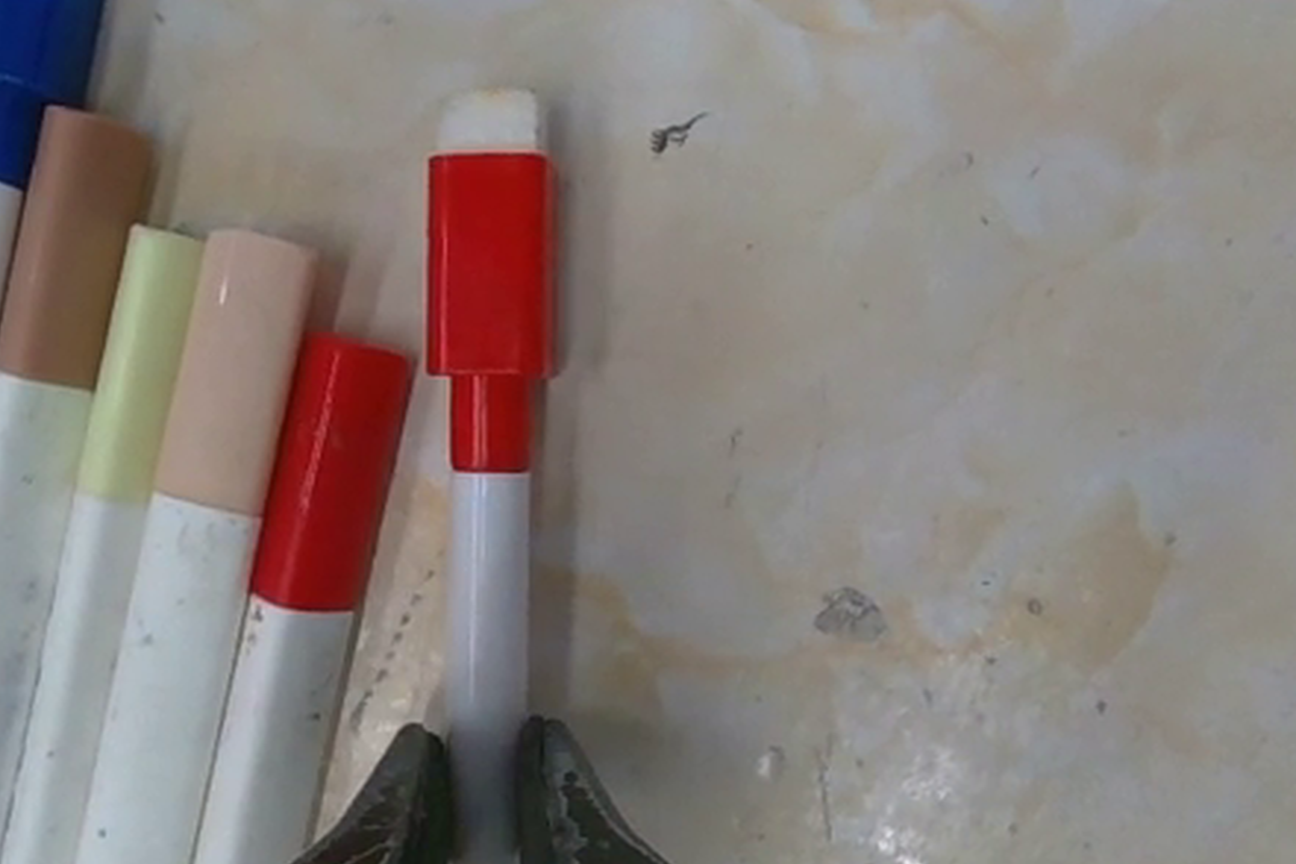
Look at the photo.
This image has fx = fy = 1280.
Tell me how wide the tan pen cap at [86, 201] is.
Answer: 1 cm.
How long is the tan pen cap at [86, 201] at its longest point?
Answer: 3 cm.
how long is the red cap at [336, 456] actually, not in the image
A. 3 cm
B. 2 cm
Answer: A.
